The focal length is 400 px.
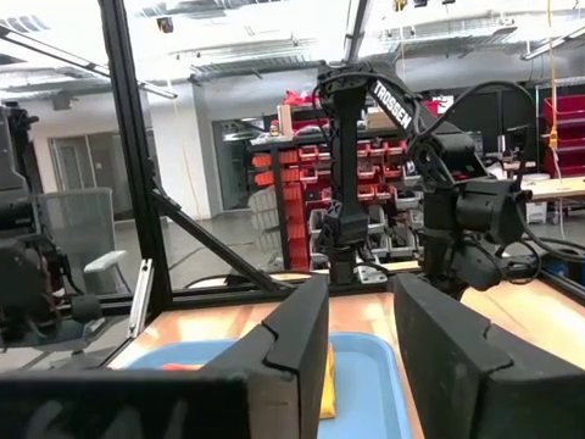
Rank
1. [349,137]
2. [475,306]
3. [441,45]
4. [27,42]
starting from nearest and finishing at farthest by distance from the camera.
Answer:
1. [475,306]
2. [349,137]
3. [27,42]
4. [441,45]

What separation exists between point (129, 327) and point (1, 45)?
488.4 cm

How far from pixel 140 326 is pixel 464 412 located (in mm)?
704

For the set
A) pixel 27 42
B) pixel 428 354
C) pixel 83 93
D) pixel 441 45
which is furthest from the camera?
pixel 83 93

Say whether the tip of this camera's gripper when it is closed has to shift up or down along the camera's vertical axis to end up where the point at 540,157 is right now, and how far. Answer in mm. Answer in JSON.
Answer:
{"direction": "up", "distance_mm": 588}

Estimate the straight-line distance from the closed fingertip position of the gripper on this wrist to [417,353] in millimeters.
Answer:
28

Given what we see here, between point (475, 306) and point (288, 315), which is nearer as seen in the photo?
point (288, 315)

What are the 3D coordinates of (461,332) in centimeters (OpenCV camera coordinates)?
(3.0, 2.0, 6.8)

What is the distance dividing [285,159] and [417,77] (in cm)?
304.8

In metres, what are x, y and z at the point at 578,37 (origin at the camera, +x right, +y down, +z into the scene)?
(3.494, -2.231, 4.504)

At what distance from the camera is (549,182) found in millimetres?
2437

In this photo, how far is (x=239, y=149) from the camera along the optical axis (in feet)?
17.90

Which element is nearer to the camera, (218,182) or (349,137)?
(349,137)

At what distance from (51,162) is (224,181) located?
2.23m

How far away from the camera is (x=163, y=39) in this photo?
4435mm

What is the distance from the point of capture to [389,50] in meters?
4.85

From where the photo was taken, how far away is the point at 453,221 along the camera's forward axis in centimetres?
50.0

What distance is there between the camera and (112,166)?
528.2 centimetres

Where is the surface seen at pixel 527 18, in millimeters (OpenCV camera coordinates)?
(2663, -2278, 4229)

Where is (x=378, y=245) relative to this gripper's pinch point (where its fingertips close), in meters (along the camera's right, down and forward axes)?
(0.493, 0.136, 2.186)

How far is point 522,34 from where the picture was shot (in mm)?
4509

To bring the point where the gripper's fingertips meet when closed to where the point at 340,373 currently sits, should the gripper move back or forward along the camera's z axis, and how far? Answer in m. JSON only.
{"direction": "forward", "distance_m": 0.368}

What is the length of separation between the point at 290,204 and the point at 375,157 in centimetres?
75.2

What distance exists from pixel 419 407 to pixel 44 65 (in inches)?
220.44

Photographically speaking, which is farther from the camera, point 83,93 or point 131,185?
point 83,93

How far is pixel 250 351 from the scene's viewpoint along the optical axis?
0.06 metres

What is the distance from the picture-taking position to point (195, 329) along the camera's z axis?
661mm
